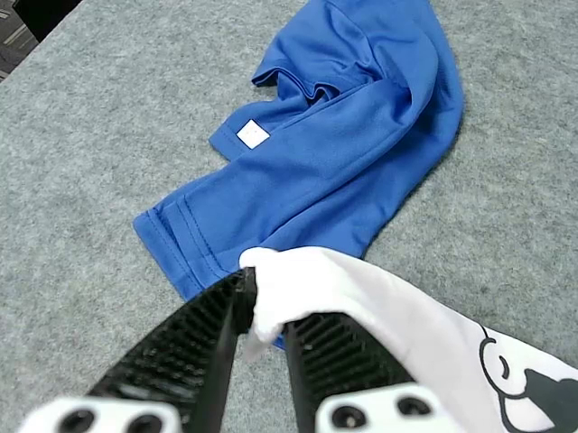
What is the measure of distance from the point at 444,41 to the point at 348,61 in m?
0.07

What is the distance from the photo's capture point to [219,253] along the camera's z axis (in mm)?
268

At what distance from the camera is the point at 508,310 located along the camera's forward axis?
22.6 centimetres

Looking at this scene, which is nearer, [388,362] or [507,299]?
[388,362]

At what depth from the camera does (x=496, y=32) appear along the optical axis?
0.30 m

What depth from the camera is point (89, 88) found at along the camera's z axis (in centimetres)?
37.8

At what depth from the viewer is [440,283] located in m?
0.24

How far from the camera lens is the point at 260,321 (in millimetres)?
117

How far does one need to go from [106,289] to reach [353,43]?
0.25m

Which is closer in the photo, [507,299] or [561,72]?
[507,299]

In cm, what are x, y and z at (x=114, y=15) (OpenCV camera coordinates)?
(-16.5, -19.8, 41.8)

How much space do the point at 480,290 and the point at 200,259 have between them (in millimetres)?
169

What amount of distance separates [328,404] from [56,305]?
26.6cm

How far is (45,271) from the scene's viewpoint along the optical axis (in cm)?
30.1

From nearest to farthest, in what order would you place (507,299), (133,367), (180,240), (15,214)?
1. (133,367)
2. (507,299)
3. (180,240)
4. (15,214)

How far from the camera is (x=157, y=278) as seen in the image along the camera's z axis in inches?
10.93

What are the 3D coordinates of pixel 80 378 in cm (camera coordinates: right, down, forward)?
(-12.2, 10.4, 25.8)

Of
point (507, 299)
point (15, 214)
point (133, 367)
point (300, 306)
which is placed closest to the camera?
point (133, 367)

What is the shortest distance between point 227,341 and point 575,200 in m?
0.24

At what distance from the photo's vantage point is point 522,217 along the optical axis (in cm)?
24.6

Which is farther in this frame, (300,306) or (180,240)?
(180,240)

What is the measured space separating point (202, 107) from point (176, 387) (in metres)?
0.28

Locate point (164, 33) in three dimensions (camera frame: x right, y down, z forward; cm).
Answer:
(-10.5, -16.6, 38.7)
